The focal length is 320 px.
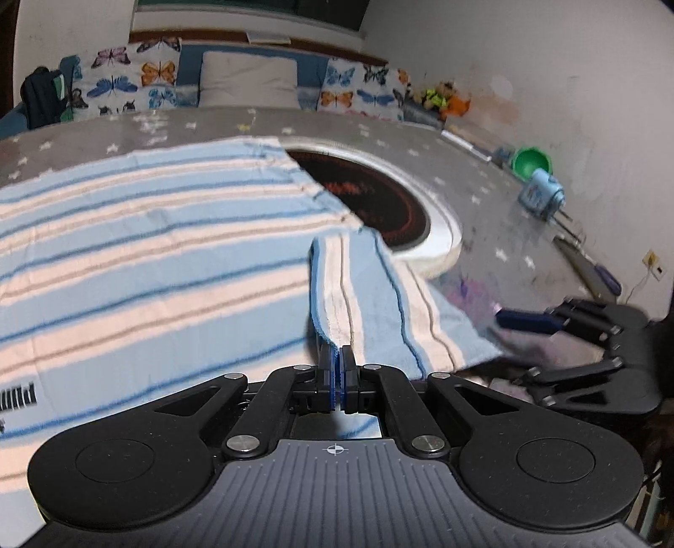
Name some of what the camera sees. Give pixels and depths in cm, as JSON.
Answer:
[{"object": "blue-and-cream striped shirt", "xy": [148, 253], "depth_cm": 19.2}, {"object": "blue mug", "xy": [541, 197], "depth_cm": 52.5}, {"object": "green cup", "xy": [532, 160], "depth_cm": 151.6}]

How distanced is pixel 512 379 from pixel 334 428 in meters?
0.113

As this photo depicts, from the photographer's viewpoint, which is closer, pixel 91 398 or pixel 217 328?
pixel 91 398

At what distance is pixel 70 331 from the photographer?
131mm

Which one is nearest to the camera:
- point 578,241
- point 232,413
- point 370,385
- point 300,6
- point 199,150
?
point 232,413

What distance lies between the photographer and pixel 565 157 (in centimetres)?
137.7

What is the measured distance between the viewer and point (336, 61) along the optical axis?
1.764 meters

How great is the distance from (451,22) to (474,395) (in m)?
2.597

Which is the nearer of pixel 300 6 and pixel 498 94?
pixel 498 94

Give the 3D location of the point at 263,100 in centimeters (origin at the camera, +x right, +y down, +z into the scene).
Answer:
(-40.5, -99.1, 154.3)

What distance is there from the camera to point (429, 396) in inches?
3.54

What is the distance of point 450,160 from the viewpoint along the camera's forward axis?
615 millimetres

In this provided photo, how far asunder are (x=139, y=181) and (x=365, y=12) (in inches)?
126.35

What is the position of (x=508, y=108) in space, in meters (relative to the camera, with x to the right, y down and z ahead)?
(1.104, -1.080, 1.578)

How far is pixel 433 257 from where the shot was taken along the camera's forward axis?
30.3cm

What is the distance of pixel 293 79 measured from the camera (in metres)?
1.636

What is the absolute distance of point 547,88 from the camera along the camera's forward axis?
1.312 metres

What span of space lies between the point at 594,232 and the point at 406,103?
1533 mm
